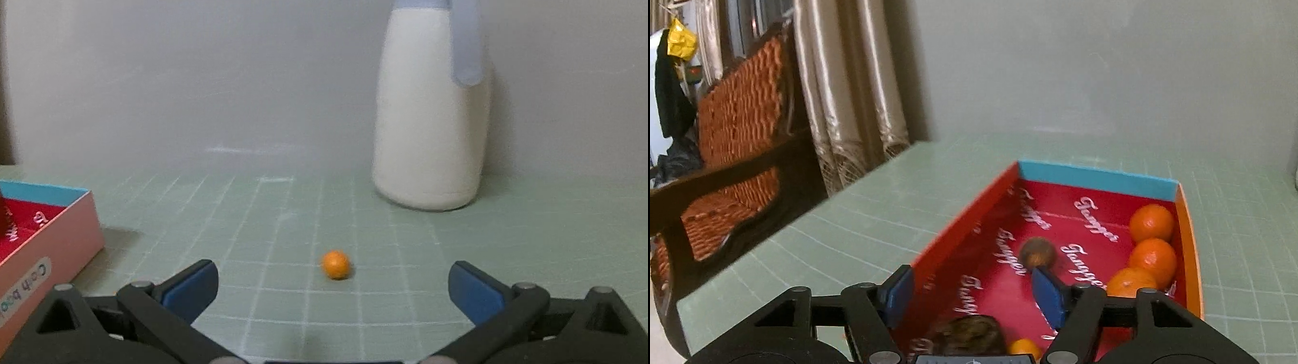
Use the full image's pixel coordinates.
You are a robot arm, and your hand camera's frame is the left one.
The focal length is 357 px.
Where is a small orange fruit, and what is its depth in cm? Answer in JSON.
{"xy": [335, 265], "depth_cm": 26.3}
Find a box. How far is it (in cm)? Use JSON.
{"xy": [31, 261], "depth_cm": 18.3}
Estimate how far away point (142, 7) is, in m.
0.43
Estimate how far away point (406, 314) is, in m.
0.23
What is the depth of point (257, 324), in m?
0.22
